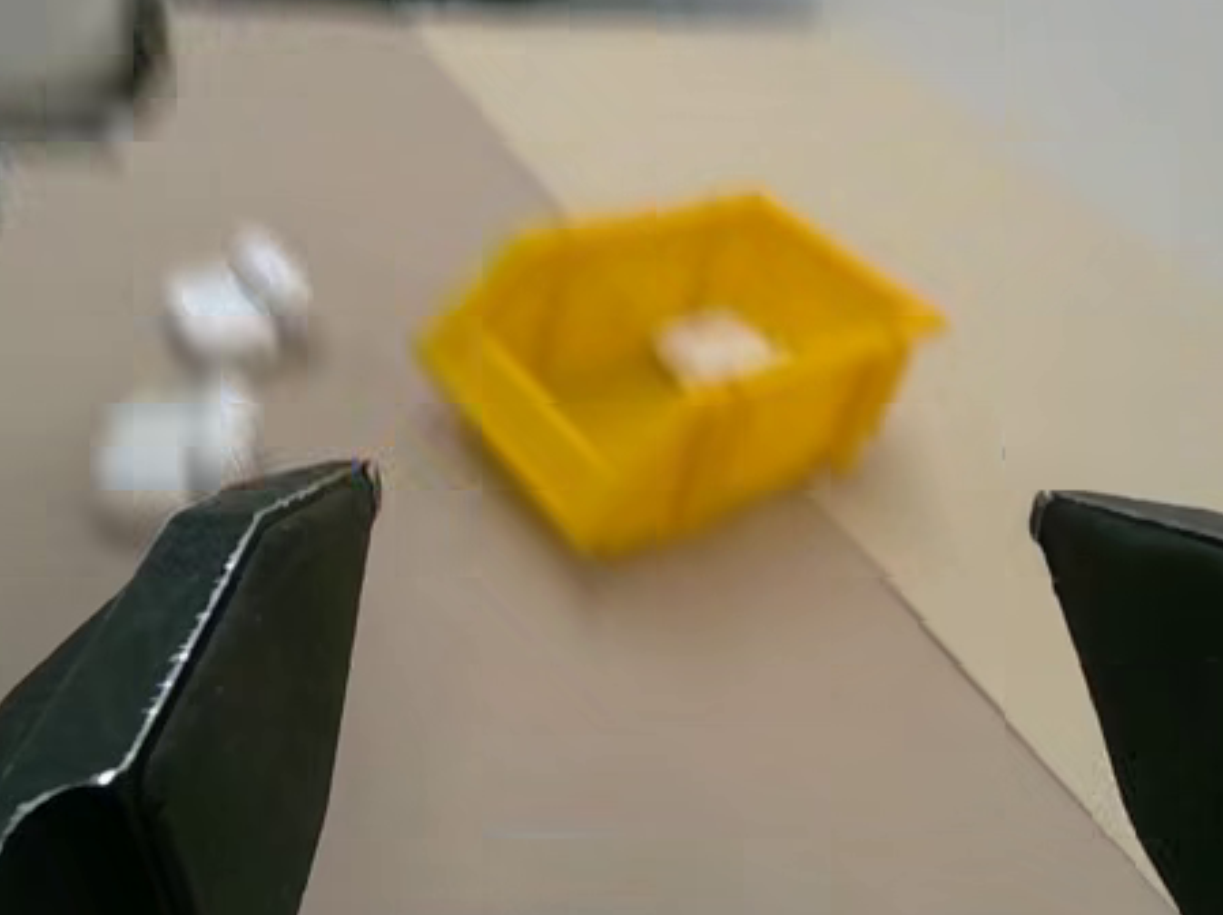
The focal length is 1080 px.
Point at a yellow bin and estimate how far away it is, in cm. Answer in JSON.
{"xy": [810, 309], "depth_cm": 46.7}
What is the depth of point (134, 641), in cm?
6.3
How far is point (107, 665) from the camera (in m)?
0.06
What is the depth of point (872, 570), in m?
0.42
